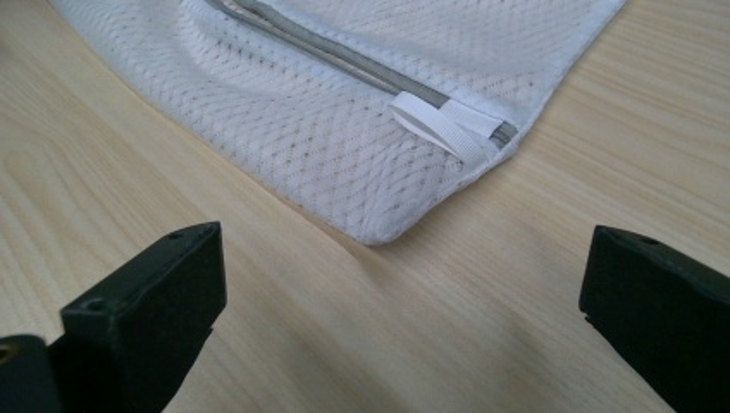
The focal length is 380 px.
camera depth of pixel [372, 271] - 12.1 centimetres.
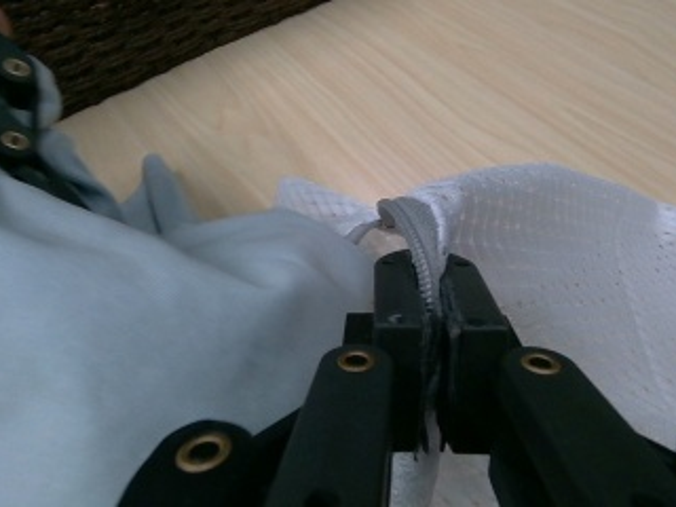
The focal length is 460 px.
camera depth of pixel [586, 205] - 22.3 centimetres.
